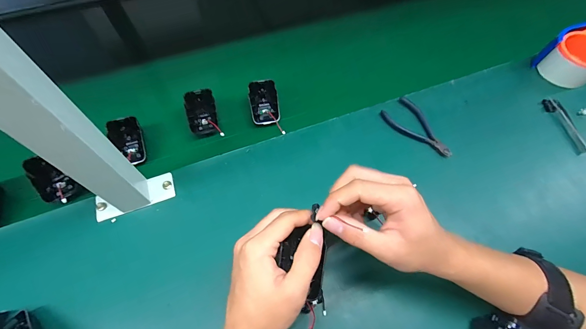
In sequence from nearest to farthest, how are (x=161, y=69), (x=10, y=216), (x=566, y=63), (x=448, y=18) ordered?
(x=10, y=216) < (x=566, y=63) < (x=161, y=69) < (x=448, y=18)

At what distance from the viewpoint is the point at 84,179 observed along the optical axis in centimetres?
28.4

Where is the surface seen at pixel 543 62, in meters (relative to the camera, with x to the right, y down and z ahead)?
(0.450, -0.183, 0.502)

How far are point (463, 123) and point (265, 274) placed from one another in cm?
39.9

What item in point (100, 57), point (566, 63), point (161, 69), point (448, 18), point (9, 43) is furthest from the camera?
point (448, 18)

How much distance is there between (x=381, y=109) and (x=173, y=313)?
0.397m

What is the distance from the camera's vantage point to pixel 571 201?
38.7 centimetres

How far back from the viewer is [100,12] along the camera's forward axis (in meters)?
0.649

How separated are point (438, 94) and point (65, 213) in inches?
23.01

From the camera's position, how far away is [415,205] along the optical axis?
231 mm

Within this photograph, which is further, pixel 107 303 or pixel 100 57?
pixel 100 57

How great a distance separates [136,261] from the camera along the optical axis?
0.339 m

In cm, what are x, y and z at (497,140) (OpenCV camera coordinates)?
(31.6, -3.7, 43.3)

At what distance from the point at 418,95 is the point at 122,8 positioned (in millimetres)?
699

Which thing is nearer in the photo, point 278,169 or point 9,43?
point 9,43

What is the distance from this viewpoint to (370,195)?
234mm

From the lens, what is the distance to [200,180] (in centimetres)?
39.1

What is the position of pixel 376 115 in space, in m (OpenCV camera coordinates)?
(0.131, -0.078, 0.443)

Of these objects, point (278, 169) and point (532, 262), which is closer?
point (532, 262)

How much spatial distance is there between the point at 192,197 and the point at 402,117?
1.103 ft

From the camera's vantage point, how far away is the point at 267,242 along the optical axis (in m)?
0.244

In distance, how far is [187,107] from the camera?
43.0 cm
